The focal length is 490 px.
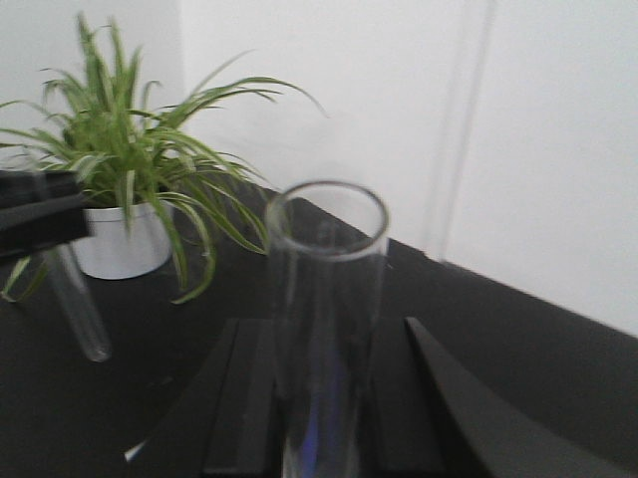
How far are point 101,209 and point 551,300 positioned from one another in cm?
66.3

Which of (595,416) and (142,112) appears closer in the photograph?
(595,416)

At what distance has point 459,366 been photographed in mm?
92

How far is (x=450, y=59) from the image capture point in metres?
0.734

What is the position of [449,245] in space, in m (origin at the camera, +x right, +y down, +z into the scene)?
(0.222, 0.038, 0.832)

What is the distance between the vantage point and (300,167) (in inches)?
39.78

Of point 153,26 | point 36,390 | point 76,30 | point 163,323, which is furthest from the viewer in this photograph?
point 153,26

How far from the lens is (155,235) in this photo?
749 millimetres

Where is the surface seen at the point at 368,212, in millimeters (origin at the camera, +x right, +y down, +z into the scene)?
(10, -2, 101)

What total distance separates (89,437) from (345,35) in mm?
695

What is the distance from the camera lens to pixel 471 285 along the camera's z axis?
78.1 centimetres

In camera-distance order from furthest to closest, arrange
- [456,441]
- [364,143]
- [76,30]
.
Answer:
[76,30]
[364,143]
[456,441]

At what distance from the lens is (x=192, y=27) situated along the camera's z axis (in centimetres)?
110.8

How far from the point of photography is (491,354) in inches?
25.15

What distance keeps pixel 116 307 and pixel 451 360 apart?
0.678m

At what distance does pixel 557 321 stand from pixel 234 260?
0.498 metres

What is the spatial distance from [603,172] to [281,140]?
1.954ft

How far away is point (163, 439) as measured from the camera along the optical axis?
7.6 cm

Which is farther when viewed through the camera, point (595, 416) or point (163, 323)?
point (163, 323)

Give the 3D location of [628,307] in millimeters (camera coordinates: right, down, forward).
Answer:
(423, 115, 676)

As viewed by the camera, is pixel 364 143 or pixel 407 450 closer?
pixel 407 450

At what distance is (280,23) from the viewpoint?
93.2 cm

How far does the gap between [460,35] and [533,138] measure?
183 millimetres
